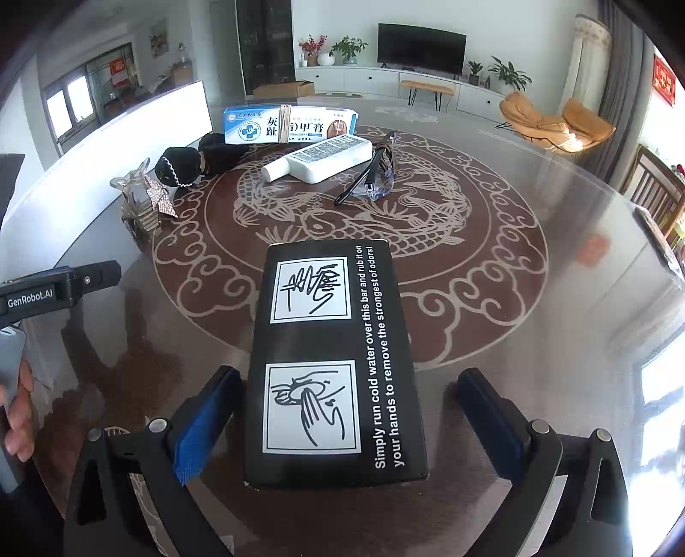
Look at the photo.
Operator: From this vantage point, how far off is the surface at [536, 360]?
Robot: About 4.6 inches.
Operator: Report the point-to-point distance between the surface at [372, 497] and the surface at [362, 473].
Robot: About 1.3 inches.
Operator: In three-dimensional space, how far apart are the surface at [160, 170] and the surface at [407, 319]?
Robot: About 10.0 inches.
